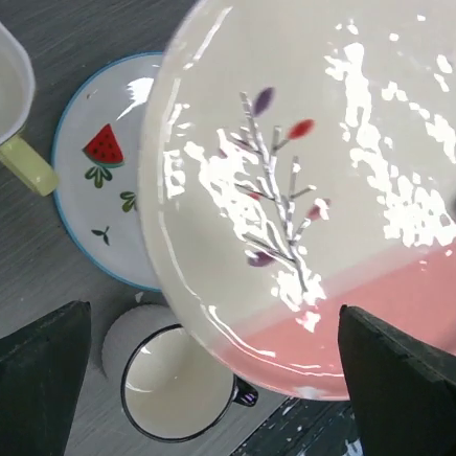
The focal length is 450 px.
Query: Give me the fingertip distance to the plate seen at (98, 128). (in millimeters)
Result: roughly 273 millimeters
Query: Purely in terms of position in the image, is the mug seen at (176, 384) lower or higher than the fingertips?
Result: lower
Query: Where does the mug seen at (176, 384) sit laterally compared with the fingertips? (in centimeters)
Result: 3.4 centimeters left
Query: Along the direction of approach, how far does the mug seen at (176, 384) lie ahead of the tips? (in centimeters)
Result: roughly 7.6 centimeters
